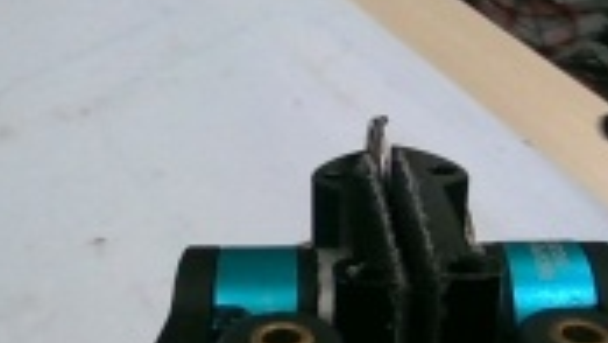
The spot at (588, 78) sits 58.1 in from the camera.
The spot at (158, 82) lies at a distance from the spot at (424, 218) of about 18.1 in.
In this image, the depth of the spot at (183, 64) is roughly 21.4 in.
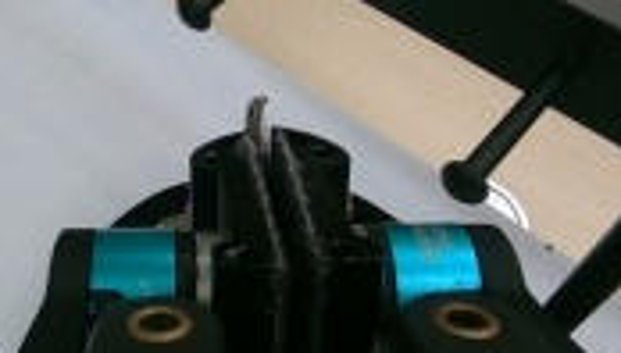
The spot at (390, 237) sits 3.6 in from the camera.
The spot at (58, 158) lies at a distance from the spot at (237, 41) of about 4.8 in.
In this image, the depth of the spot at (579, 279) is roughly 8.8 in.
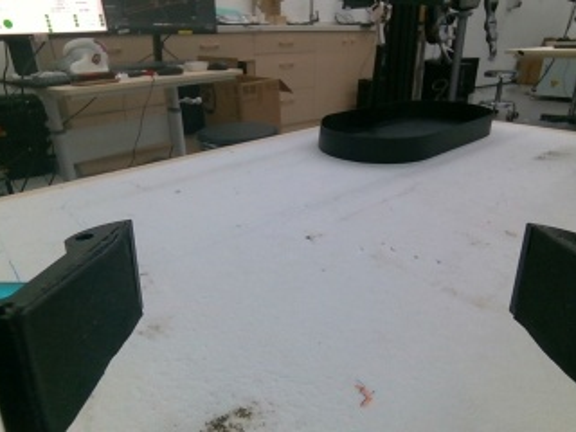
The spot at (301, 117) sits 126.5 in from the camera.
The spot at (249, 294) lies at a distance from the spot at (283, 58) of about 115.8 in.
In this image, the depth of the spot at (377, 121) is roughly 24.0 in.
